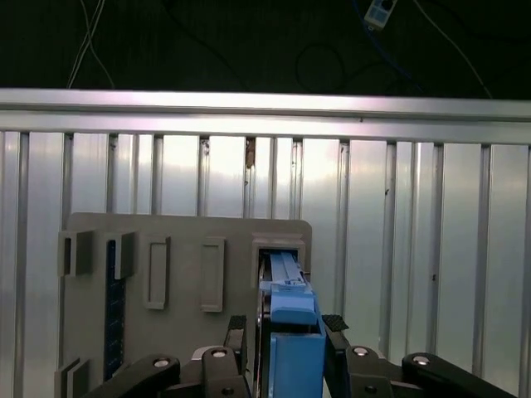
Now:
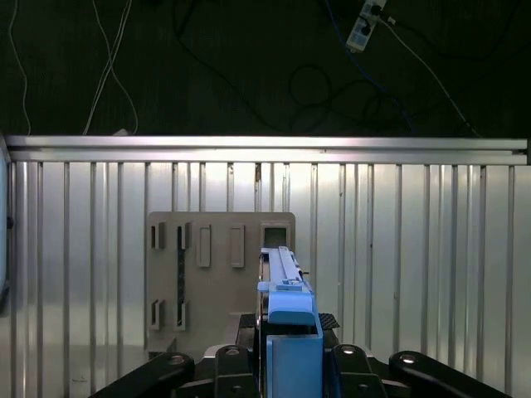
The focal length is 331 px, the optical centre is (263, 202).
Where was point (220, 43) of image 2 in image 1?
[216, 16]
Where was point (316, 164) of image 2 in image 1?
[347, 142]
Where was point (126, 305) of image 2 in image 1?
[28, 367]
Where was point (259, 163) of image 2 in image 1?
[252, 138]
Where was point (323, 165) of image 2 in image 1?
[358, 143]
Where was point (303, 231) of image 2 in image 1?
[323, 254]
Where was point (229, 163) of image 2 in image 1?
[202, 137]
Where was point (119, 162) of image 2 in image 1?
[23, 131]
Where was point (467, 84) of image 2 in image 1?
[505, 69]
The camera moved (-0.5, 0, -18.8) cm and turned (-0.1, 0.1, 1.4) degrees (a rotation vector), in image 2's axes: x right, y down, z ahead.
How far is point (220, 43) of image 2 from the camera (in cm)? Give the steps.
Match in image 1: (216, 16)
Lens distortion: small
Without the rotation = (216, 16) rotated by (0.1, -0.1, -1.4) degrees = (211, 16)
Shift in y = 16 - 43 = -27 px
Pixels from centre = 16 - 202 = -186 px
Depth = (focal length * move down - pixels from centre * move ahead) / shift = (331 * 0 - (-186) * (-18.8)) / (-27) = (0 - 3496.8) / (-27) = -3496.8 / (-27) = 129.5 cm
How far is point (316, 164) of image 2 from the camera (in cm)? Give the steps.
Match in image 1: (347, 142)
Lens distortion: small
Without the rotation = (347, 142) rotated by (0.1, -0.1, -1.4) degrees = (345, 139)
Shift in x = 345 - 316 = 29 px
Pixels from centre = 345 - 263 = 82 px
Depth = (focal length * move right - pixels from centre * move ahead) / shift = (331 * (-0.5) - 82 * (-18.8)) / 29 = (-165.5 - (-1541.6)) / 29 = 1376.1 / 29 = 47.5 cm
